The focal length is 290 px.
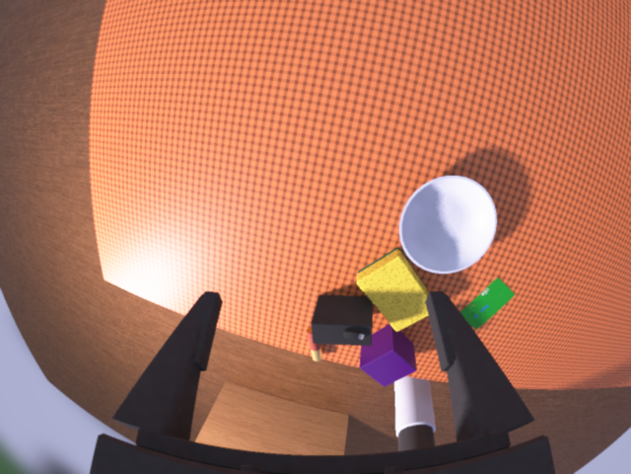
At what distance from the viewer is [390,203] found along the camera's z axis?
1.158 feet

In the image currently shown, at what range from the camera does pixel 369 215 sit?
1.194ft

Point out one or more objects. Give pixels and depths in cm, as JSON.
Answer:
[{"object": "card", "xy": [487, 303], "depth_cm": 38.3}, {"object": "plug", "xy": [352, 334], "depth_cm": 35.0}, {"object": "sponge", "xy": [394, 289], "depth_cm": 36.6}, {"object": "battery", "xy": [315, 348], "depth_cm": 44.6}, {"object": "cube", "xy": [388, 356], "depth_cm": 37.4}, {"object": "bowl", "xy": [448, 224], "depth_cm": 34.6}]

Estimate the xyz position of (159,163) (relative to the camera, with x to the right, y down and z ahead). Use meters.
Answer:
(-0.236, -0.111, 0.383)

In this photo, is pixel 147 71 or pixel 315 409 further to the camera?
pixel 315 409

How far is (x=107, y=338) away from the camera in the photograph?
184.4cm

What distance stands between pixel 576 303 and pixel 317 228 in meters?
0.478

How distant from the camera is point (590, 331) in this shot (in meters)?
0.370

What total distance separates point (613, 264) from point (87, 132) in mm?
2055

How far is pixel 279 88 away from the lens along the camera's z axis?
318 millimetres

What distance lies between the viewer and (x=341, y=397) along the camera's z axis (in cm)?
156.8

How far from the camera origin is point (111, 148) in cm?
38.6

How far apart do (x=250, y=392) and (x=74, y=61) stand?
2287 millimetres

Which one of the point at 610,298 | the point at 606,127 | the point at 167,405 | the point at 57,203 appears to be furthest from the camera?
the point at 57,203

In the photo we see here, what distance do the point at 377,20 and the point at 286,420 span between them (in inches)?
73.90

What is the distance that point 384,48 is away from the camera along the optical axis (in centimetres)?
28.0

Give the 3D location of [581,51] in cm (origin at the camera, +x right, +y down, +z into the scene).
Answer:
(36.2, -25.2, 21.3)

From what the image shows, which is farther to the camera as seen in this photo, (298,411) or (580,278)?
(298,411)
